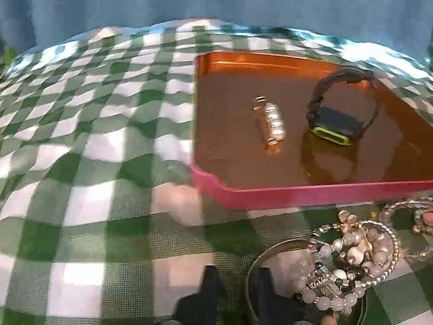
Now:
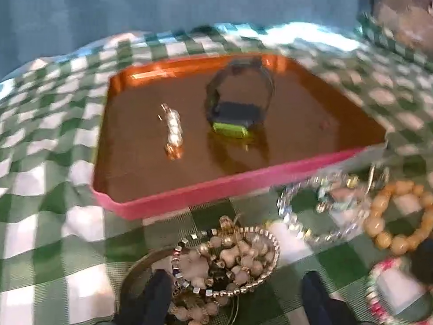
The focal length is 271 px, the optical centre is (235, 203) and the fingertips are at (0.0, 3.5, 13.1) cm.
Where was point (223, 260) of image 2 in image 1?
[353, 257]
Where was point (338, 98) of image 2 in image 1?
[422, 127]
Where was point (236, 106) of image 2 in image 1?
[337, 114]
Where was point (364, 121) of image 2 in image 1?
out of view
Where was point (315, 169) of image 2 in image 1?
[411, 191]
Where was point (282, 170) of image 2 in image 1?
[382, 186]
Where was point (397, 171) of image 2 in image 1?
out of view
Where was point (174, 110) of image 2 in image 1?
[274, 105]
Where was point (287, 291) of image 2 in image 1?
[392, 304]
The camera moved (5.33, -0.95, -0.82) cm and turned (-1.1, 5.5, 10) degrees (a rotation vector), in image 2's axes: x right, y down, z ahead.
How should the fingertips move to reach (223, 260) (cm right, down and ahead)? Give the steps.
Match in image 1: (353, 257)
Lens distortion: noticeable, but triangulation still works here
With the camera's turn undone = (353, 257) rotated by (1.1, -5.5, -10) degrees = (330, 232)
Shift in x = 330 − 223 = 107 px
Pixels from centre = 330 − 235 = 95 px
Depth = (focal length × move right − pixels from centre × move ahead) ÷ shift = (271 × 5.33 − 95 × (-0.82)) ÷ 107 = (1444.43 − (-77.9)) ÷ 107 = 1522.33 ÷ 107 = 14.2 cm
Right of the camera = (x − centre x) × depth ÷ focal length = (223 − 235) × 14.2 ÷ 271 = -0.6 cm
Down from the camera = (y − centre y) × depth ÷ focal length = (260 − 203) × 14.2 ÷ 271 = 3.0 cm
Offset = (right, down, depth) − fingertips = (-0.6, 3.0, 14.2) − (0.0, 3.5, 13.1) = (-0.6, -0.5, 1.1) cm
Would the fingertips close on that exact spot? maybe
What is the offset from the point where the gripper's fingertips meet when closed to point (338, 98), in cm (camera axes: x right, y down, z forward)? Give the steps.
Match in image 1: (422, 127)
Lens distortion: too large to triangulate
Depth by eye ≈ 27.0 cm
Right of the camera ≈ 11.5 cm
Down from the camera ≈ -11.7 cm
Offset = (right, down, depth) − fingertips = (11.5, -11.7, 27.0) − (0.0, 3.5, 13.1) = (11.5, -15.2, 13.9) cm
Would the fingertips close on that exact spot? no
